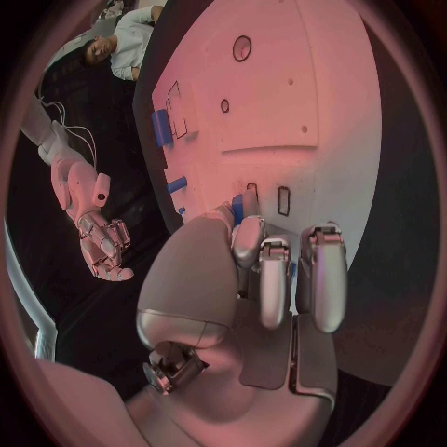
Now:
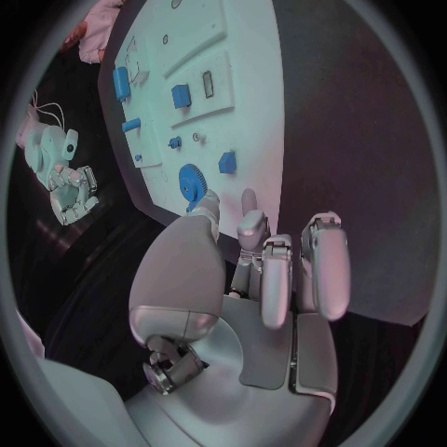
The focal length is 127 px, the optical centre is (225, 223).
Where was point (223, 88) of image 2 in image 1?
[301, 214]
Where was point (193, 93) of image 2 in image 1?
[262, 198]
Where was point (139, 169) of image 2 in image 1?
[178, 212]
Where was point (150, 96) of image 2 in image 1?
[199, 159]
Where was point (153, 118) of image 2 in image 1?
[202, 183]
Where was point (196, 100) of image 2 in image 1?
[265, 207]
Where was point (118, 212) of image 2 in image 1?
[149, 227]
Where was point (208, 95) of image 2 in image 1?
[281, 212]
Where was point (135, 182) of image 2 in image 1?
[172, 217]
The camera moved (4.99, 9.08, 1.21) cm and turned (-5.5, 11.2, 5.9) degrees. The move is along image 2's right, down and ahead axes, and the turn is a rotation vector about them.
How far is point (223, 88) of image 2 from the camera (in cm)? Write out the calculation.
Same point in image 1: (301, 214)
Lens distortion: too large to triangulate
Depth: about 10.4 cm
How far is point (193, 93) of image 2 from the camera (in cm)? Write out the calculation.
Same point in image 1: (262, 198)
Lens distortion: too large to triangulate
Depth: about 12.1 cm
